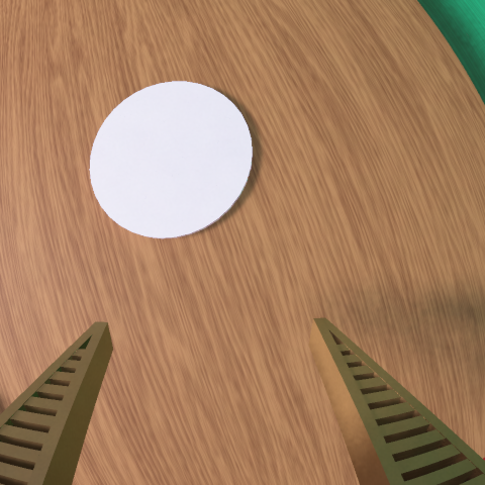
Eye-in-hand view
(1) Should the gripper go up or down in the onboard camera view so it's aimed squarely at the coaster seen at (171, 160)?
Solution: Going by the hand-eye camera, the hand must shift toward the coaster up.
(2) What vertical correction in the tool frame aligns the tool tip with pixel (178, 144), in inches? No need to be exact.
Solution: Looking through the wrist camera, the vertical separation between the gripper's forward line and pixel (178, 144) is 2 inches up.
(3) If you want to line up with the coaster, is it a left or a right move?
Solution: The side of the gripper that the coaster is on is the left.
